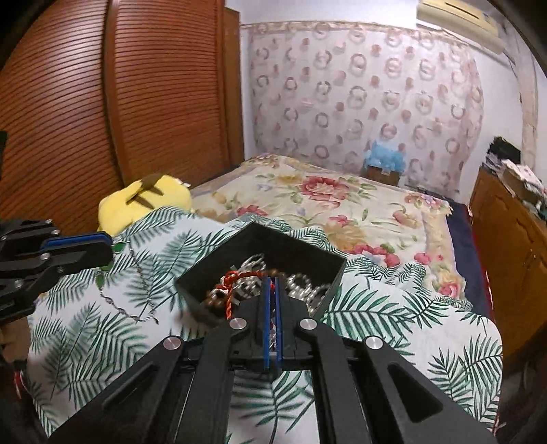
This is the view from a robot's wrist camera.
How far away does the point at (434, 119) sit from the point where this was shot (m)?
Close to 1.221 metres.
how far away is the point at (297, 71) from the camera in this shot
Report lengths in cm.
It's roughly 158.0 centimetres from the lens.
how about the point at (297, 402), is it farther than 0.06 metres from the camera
Yes.
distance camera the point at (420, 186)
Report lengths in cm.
The depth is 159.6 centimetres.
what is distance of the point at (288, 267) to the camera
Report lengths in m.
The point at (288, 267) sits about 0.260 metres away.
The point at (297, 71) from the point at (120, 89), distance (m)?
Estimated: 1.641 metres.
